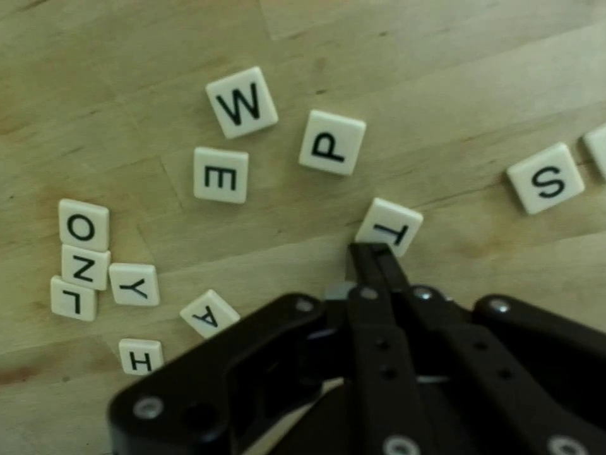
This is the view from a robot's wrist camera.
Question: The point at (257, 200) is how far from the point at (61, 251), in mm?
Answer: 83

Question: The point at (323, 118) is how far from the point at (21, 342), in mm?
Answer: 178

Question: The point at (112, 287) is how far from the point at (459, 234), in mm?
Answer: 138

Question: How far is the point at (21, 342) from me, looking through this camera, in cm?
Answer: 21.4

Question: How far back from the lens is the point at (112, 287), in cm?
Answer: 18.8

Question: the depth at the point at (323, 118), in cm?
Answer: 15.0

